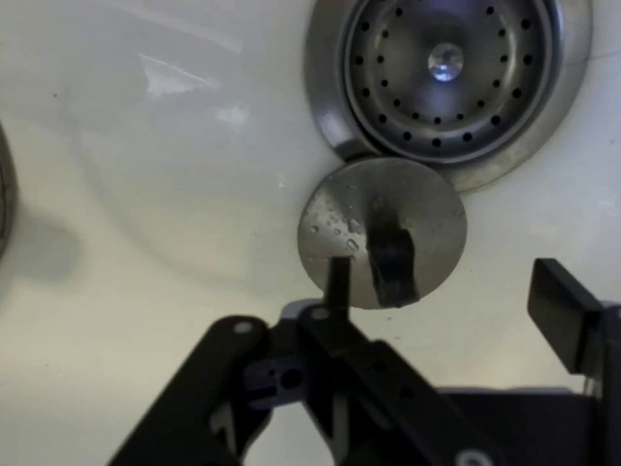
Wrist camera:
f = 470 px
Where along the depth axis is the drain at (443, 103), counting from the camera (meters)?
Approximately 0.193 meters
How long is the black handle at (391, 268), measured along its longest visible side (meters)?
Approximately 0.032 meters
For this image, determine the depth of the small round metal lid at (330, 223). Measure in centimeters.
Approximately 20.2 centimeters
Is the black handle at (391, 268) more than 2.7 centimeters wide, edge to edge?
Nope
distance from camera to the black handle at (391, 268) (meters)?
Approximately 0.181 meters
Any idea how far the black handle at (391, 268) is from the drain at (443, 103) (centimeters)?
Approximately 7.1 centimeters
